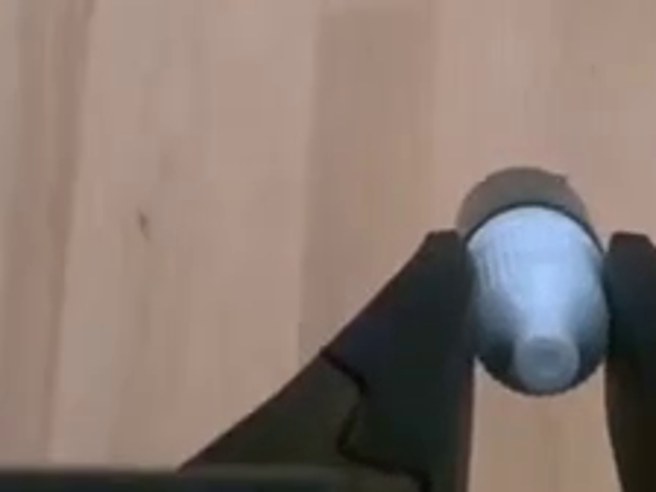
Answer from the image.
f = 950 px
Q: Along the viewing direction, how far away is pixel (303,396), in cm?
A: 7.2 centimetres
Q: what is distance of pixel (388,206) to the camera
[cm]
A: 35.3 centimetres
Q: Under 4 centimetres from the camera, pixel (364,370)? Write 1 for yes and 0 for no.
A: 0
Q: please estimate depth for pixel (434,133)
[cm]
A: 35.4 centimetres
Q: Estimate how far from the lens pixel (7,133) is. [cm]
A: 38.9 centimetres
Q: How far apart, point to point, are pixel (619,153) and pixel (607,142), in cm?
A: 0.6 centimetres
